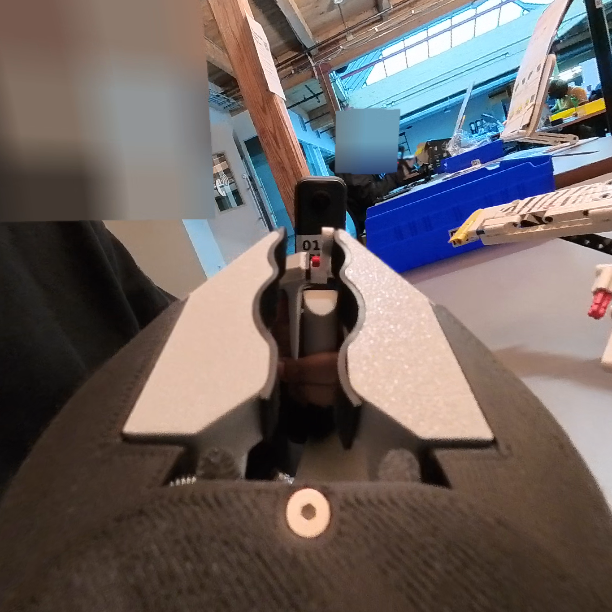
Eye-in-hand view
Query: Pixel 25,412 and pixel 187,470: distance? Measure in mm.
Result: About 237 millimetres.
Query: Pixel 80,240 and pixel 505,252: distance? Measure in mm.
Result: About 506 millimetres.
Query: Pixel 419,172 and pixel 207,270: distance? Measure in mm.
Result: About 2733 millimetres.
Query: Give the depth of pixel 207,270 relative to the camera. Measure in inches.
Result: About 168.6 inches.
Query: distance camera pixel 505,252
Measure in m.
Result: About 0.491 metres.
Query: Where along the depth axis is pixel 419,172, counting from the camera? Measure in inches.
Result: About 97.0 inches.
